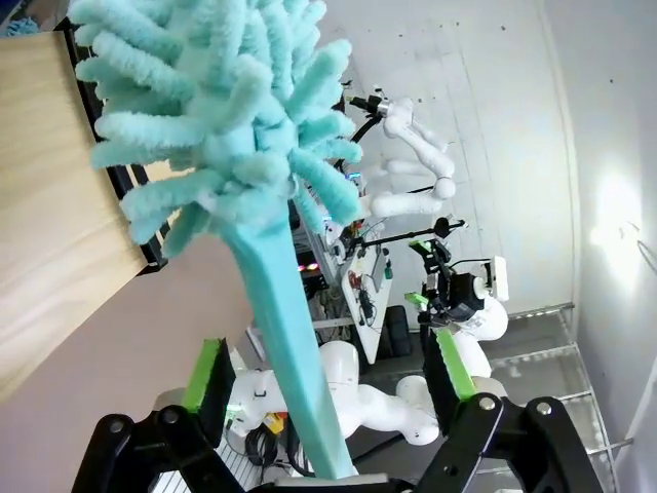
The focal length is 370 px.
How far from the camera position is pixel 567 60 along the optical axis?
7.580 ft

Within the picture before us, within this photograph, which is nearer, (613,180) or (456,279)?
(456,279)

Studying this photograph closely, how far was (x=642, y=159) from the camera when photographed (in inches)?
67.35

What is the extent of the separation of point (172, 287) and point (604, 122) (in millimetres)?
2904

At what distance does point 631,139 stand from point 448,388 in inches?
105.05

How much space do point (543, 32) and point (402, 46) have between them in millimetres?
1273

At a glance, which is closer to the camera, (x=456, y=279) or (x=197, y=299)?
(x=456, y=279)

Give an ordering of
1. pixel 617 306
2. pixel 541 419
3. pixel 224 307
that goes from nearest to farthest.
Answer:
pixel 541 419 → pixel 224 307 → pixel 617 306

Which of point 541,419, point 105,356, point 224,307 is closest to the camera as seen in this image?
point 541,419

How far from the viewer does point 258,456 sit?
1.046 m

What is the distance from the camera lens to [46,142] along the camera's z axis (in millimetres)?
181

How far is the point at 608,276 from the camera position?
2573mm

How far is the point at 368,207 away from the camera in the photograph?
5.970 ft

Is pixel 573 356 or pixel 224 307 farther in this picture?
pixel 573 356

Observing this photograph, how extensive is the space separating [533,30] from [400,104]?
1891 millimetres

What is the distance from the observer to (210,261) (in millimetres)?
848

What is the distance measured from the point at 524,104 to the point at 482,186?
0.870 meters

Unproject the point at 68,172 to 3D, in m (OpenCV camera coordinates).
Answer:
(-0.170, -0.052, 0.198)

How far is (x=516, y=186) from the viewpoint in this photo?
124.47 inches

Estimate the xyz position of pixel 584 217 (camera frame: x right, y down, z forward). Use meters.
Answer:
(2.392, -0.325, 2.901)

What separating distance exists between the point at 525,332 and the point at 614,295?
1.342 metres

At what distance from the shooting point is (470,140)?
307.9 centimetres

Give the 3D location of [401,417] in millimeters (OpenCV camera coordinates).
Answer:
(208, 468, 972)
